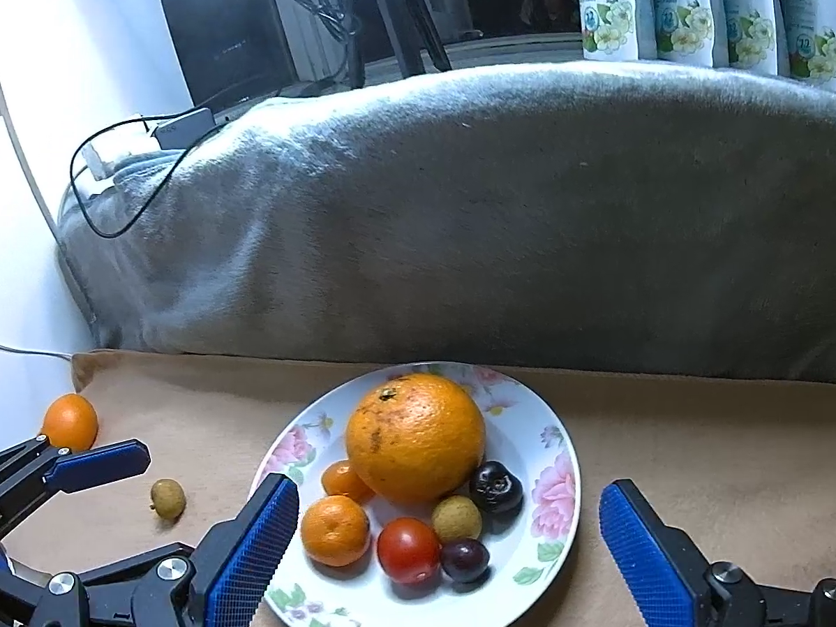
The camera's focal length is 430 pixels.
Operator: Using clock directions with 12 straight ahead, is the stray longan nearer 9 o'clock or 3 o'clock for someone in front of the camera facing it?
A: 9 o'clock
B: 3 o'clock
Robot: B
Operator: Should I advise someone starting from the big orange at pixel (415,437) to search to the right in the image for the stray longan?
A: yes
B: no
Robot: B
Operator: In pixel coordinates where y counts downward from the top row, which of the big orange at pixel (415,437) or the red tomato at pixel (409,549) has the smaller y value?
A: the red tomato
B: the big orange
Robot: B
